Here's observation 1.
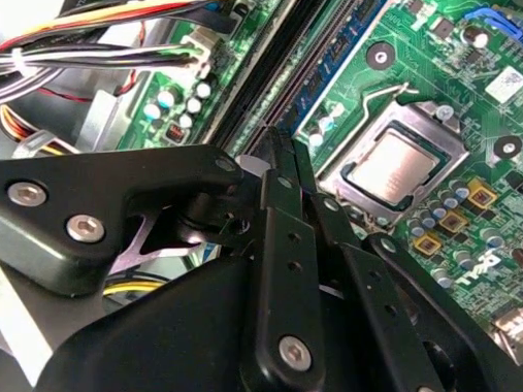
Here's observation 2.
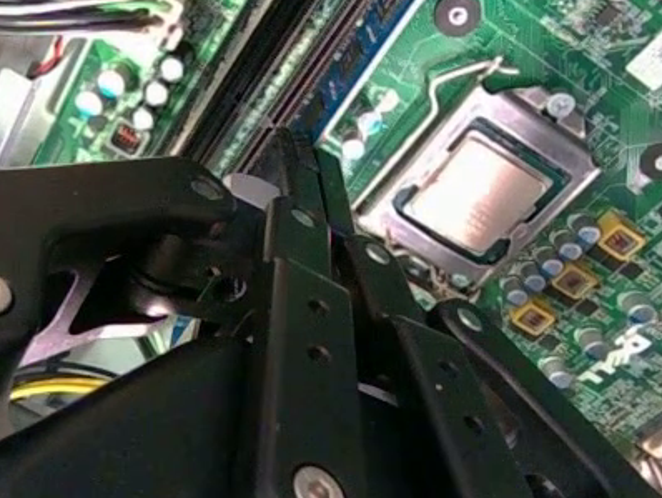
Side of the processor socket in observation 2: right.
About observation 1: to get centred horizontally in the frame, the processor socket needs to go left.
